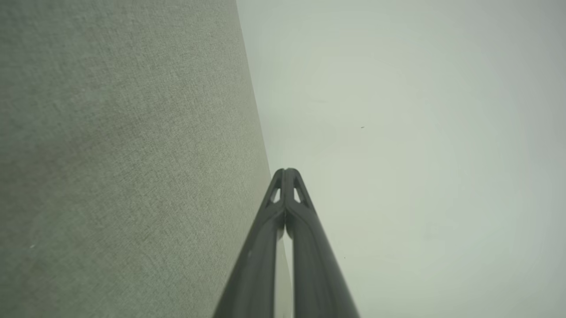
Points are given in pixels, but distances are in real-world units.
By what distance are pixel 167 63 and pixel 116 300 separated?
5.65 inches

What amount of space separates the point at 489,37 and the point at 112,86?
62.7 cm

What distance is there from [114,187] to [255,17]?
51.9 centimetres

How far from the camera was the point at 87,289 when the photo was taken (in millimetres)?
99

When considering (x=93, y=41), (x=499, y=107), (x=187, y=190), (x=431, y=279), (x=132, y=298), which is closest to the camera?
(x=93, y=41)

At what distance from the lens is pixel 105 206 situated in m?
0.107

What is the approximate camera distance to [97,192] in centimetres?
10.4

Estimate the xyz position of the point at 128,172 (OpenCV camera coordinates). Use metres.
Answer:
(-0.085, 0.011, 0.118)

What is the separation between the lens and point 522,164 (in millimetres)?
498

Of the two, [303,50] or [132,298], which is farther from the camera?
[303,50]

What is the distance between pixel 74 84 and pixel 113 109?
19 millimetres

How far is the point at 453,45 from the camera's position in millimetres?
444

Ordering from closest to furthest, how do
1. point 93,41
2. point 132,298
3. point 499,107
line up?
point 93,41, point 132,298, point 499,107

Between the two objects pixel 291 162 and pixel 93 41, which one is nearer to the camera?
pixel 93 41

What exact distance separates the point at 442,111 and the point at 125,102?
0.607 metres

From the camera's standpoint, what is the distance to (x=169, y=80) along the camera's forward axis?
0.144 meters

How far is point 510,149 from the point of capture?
0.495m

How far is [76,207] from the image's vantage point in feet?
0.313

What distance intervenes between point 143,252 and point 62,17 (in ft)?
0.414

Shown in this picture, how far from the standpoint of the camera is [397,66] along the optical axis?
1.600 ft

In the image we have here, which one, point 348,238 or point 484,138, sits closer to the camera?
point 484,138

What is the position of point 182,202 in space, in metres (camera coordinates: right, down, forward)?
(-0.073, 0.037, 0.157)

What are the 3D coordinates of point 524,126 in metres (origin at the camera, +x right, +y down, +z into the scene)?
(0.552, -0.059, 0.466)
